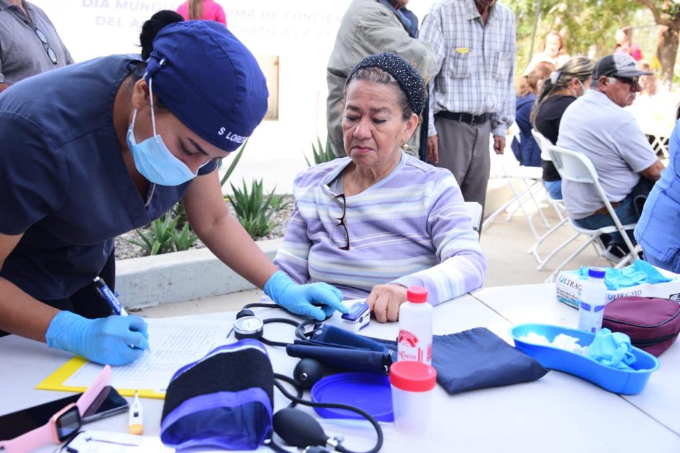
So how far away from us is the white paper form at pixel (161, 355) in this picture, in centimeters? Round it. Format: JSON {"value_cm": 136}
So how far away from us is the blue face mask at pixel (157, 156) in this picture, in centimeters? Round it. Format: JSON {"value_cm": 138}
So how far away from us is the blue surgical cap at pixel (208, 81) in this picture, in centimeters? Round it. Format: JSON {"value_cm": 130}
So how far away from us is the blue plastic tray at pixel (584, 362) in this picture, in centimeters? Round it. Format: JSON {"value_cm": 132}
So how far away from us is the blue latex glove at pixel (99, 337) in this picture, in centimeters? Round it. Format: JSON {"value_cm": 132}
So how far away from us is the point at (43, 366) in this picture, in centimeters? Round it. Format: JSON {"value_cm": 133}
